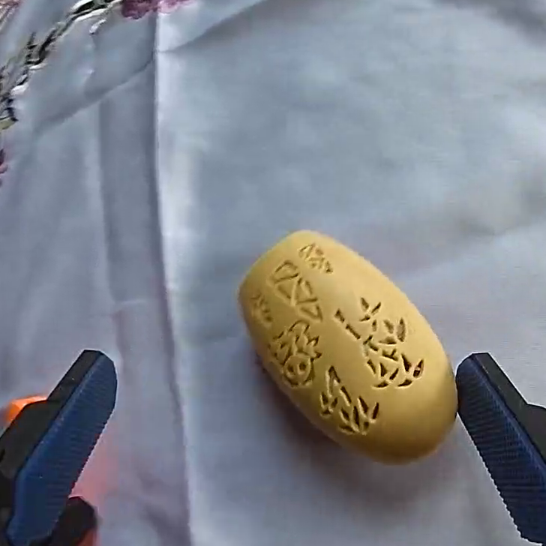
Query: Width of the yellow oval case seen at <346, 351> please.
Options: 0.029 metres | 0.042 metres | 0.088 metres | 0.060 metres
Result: 0.042 metres
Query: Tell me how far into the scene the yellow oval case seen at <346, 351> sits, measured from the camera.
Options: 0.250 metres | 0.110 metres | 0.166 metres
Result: 0.110 metres
